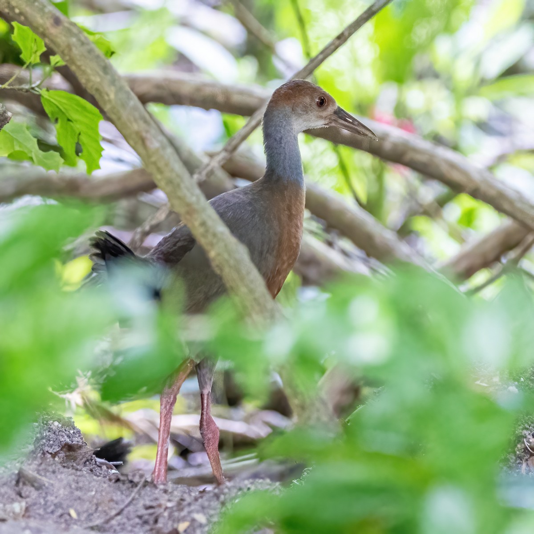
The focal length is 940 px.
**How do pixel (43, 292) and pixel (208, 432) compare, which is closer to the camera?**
pixel (43, 292)

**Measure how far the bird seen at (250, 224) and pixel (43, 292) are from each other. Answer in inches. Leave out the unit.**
14.3

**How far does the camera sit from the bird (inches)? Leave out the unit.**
30.8

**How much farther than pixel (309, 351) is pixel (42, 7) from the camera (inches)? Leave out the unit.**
4.5

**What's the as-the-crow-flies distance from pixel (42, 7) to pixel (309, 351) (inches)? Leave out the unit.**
10.6

